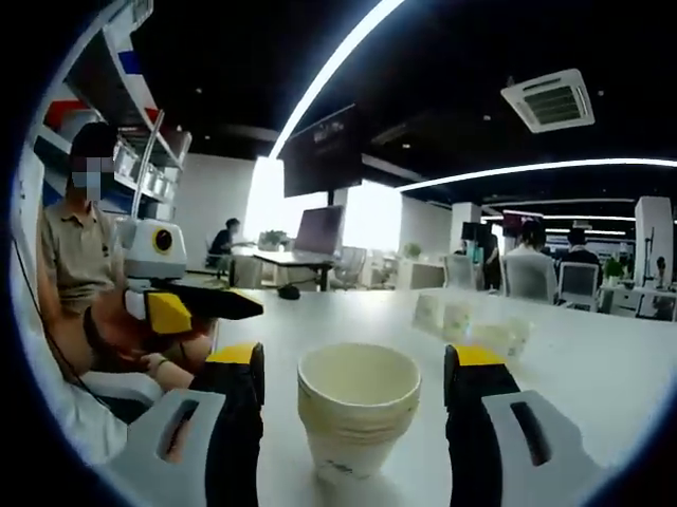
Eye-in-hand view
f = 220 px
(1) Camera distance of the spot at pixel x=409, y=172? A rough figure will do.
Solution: 493 cm
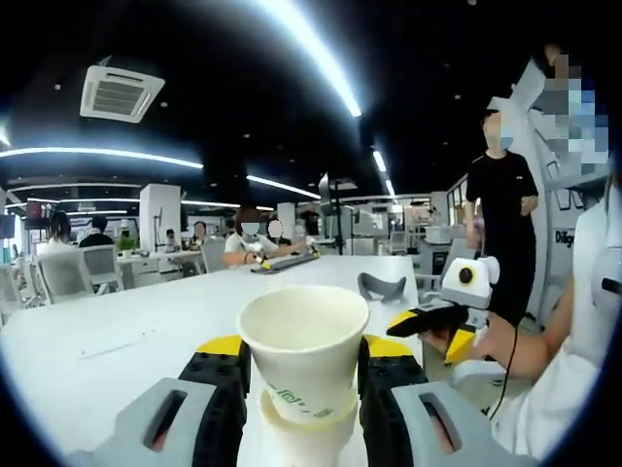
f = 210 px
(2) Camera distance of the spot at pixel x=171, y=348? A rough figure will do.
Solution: 33 cm
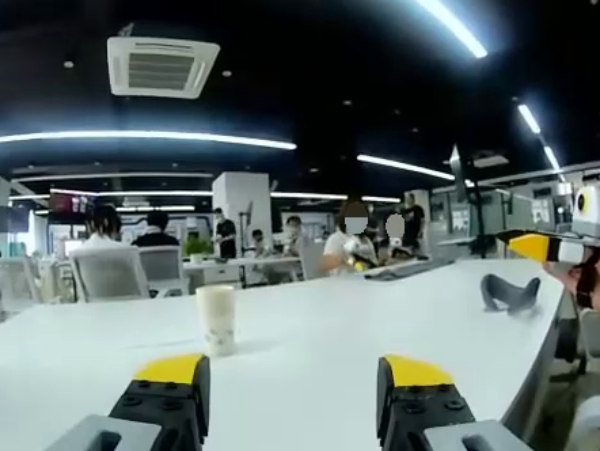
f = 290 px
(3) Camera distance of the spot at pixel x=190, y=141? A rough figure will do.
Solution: 409 cm
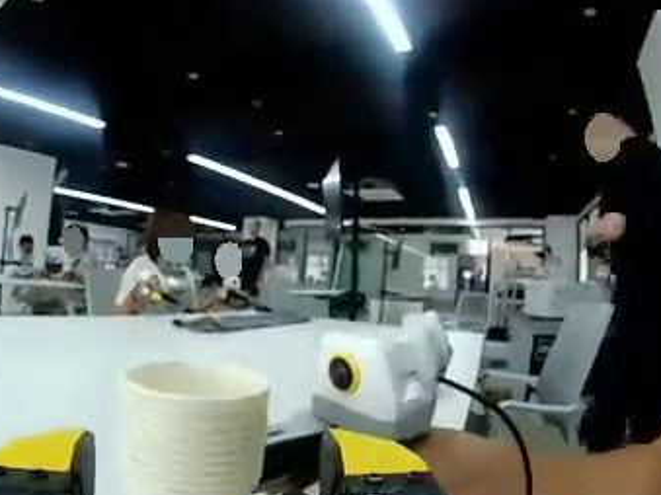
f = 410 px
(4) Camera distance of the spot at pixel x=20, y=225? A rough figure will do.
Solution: 402 cm
